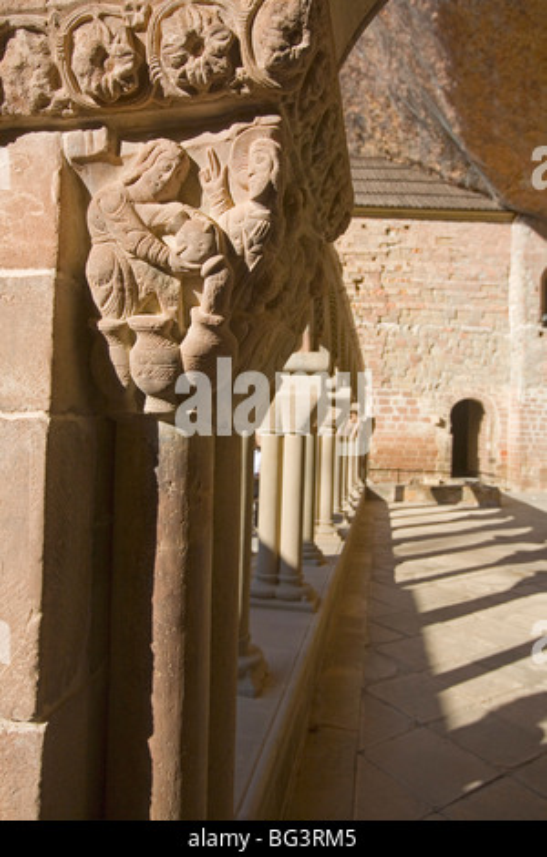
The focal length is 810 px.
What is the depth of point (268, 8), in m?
1.14
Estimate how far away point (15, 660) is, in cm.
115.9
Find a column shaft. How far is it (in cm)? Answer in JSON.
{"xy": [161, 624], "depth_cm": 127.6}
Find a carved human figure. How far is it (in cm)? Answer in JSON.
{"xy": [159, 270], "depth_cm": 121.1}
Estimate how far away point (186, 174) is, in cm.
124.0
